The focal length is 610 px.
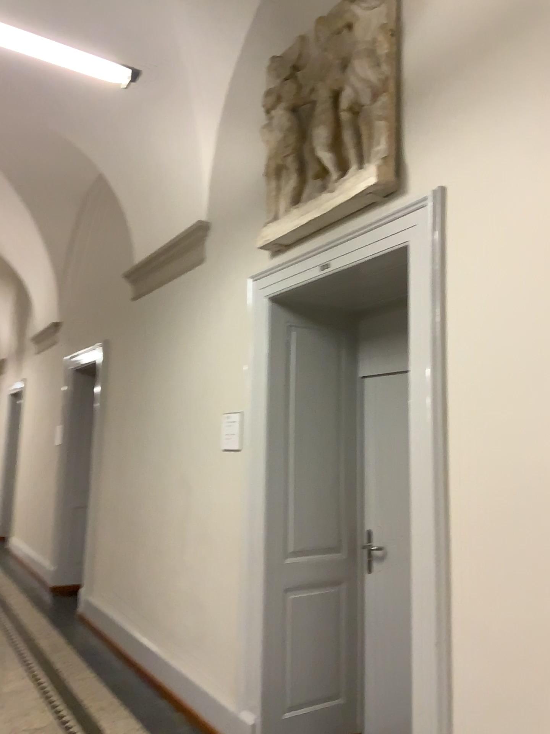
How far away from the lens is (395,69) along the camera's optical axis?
2.54 m

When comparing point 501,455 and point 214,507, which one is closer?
point 501,455

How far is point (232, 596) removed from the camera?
3.32 m

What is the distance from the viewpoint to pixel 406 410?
2.97 m

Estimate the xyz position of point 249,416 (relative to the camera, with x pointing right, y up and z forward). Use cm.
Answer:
(-13, -30, 326)

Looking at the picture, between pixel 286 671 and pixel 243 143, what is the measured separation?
3.01 m

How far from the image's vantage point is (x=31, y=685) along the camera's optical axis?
380 cm

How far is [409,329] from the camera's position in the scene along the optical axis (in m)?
2.30

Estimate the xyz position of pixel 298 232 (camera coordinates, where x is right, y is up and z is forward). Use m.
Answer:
(0.12, 0.63, 3.02)

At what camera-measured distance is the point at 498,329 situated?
2.02m

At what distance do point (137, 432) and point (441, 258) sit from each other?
10.2 feet

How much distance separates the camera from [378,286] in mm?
3014

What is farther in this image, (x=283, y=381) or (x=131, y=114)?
(x=131, y=114)

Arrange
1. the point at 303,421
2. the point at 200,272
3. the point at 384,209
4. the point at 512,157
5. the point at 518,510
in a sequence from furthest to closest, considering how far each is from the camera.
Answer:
the point at 200,272, the point at 303,421, the point at 384,209, the point at 512,157, the point at 518,510

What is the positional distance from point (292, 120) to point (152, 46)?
1.44m

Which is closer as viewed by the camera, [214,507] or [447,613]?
[447,613]

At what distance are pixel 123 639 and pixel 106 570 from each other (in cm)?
48

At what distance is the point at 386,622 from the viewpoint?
128 inches

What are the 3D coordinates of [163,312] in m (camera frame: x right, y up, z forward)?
(-0.84, 0.35, 4.64)

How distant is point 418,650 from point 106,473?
2988 millimetres

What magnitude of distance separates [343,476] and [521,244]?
5.90ft

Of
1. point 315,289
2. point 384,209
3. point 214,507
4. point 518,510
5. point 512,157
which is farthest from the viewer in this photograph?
point 214,507

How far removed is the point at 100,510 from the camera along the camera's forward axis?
451 cm
